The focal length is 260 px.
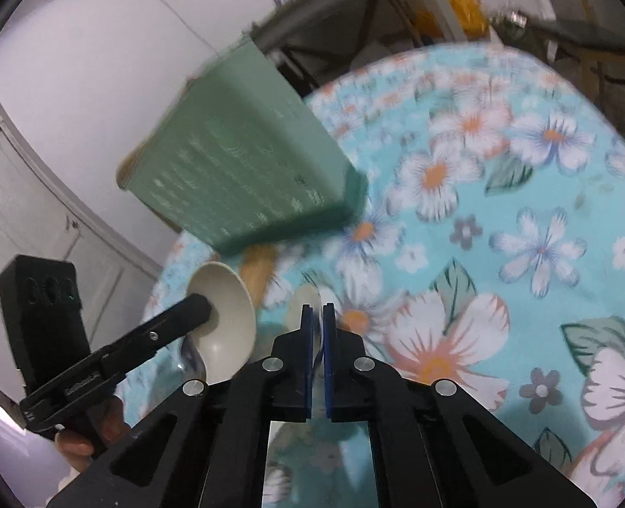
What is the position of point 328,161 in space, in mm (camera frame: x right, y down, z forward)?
(10, -57, 154)

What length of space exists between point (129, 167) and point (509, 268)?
0.69 m

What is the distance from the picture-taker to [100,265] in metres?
1.18

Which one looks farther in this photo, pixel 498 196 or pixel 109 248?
pixel 109 248

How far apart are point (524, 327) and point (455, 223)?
6.1 cm

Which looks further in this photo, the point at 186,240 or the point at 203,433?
the point at 186,240

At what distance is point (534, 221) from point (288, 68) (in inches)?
73.13

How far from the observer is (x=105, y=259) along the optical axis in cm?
119.9

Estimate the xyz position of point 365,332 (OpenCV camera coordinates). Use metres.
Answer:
(0.024, 0.036, 0.116)

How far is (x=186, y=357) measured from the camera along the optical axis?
0.18 meters

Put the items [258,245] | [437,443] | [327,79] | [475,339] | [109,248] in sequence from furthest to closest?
1. [109,248]
2. [327,79]
3. [258,245]
4. [475,339]
5. [437,443]

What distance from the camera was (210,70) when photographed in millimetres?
95

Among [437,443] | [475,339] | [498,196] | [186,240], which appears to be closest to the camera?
[437,443]

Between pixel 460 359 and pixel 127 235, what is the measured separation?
148.1 centimetres

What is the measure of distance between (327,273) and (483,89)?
200mm

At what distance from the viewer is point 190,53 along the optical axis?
1372 mm

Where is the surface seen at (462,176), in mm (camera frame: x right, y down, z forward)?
(82, -42, 122)

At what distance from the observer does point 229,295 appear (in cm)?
13.6

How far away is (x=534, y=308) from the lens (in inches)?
2.73

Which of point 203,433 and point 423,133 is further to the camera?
point 423,133

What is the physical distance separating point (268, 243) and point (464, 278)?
0.498 feet

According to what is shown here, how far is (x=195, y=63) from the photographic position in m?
1.42

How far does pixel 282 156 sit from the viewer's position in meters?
0.14
